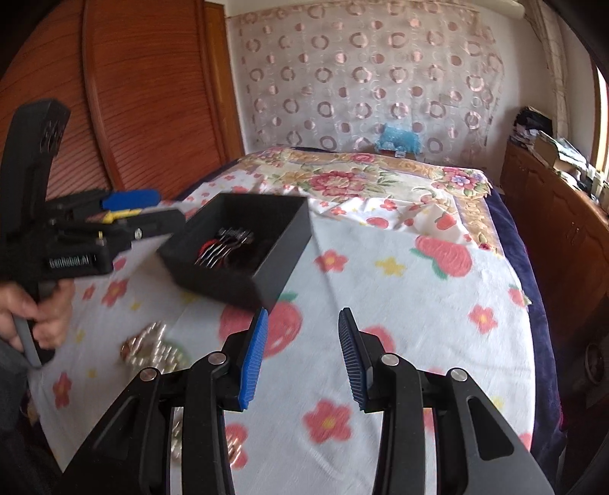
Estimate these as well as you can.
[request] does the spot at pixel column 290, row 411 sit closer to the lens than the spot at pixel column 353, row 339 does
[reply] Nope.
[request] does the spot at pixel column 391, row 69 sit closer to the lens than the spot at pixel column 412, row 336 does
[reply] Nope.
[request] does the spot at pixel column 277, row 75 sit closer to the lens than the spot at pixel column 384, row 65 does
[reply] Nope.
